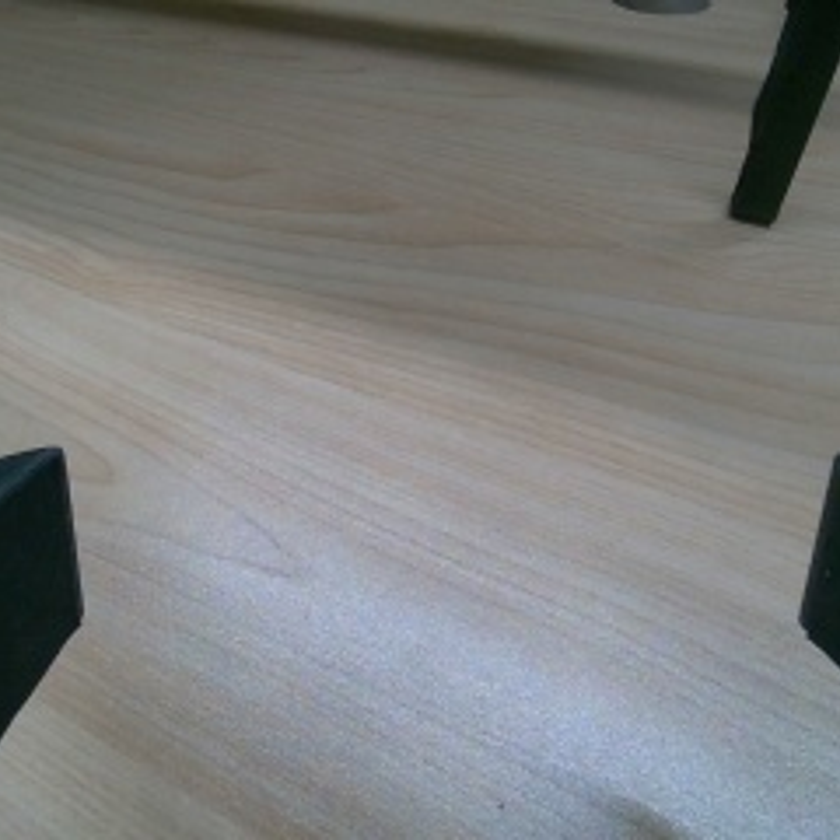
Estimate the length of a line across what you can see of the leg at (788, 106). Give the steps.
Real span ≈ 1.6 cm
Edge pixels: (761, 96), (813, 116)
Span in the image = √((813 - 761)² + (116 - 96)²) = 56 px
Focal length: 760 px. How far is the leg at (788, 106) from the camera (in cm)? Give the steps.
Depth = focal length · real span / span in the image = 760 · 1.6 / 56 = 21.7 cm
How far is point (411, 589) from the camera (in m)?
0.152
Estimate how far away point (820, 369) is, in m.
0.197
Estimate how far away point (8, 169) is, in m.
0.288
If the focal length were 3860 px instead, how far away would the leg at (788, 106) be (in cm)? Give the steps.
Depth = focal length · real span / span in the image = 3860 · 1.6 / 56 = 110.3 cm
